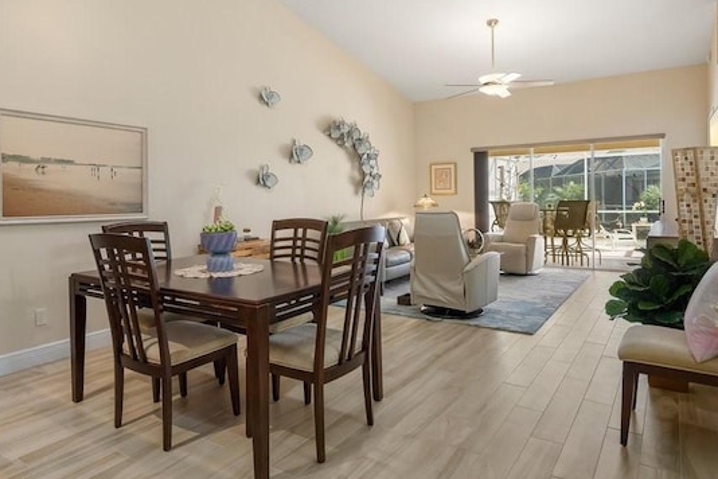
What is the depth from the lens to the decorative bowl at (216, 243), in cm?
277.5
